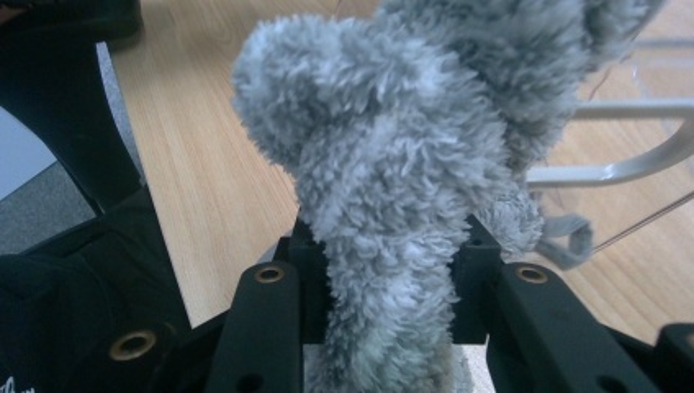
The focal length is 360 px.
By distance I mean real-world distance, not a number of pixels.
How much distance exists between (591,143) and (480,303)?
235 mm

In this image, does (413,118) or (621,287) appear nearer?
(413,118)

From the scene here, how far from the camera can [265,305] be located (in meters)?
0.062

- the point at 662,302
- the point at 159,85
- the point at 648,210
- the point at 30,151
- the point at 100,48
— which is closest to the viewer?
the point at 662,302

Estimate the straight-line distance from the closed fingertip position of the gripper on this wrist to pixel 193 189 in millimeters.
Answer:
172

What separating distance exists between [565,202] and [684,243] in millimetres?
69

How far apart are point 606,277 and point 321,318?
0.200 m

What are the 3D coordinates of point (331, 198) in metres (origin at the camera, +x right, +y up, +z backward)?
(-0.003, -0.001, -0.073)

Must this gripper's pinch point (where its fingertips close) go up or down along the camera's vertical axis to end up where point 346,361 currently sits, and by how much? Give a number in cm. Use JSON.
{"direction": "down", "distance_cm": 2.9}

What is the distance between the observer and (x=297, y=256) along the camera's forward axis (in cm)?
7.5

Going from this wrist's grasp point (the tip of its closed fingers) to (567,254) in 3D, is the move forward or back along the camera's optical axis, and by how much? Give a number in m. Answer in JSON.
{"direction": "forward", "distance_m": 0.095}

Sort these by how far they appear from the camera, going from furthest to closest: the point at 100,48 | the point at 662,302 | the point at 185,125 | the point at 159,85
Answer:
1. the point at 100,48
2. the point at 159,85
3. the point at 185,125
4. the point at 662,302

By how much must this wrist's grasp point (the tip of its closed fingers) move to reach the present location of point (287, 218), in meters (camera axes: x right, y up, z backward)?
(-0.047, -0.008, -0.116)

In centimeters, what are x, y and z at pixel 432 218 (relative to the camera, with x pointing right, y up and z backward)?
(1.7, -0.4, -7.0)

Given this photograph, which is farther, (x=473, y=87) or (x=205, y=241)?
(x=205, y=241)

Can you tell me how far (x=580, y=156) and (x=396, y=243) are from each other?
234 mm

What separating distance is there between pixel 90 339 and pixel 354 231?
0.279 meters

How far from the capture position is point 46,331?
0.784ft

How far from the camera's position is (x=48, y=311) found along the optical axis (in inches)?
9.80

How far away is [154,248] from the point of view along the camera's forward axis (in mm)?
315

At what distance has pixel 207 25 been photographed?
331 mm

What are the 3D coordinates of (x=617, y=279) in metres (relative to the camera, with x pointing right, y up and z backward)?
(0.156, -0.048, -0.203)

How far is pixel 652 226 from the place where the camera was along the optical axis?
0.716 ft

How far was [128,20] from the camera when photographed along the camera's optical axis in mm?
290

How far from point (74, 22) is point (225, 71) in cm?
11.3

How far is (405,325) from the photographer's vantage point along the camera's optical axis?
0.071 meters

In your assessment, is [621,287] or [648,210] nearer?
[621,287]
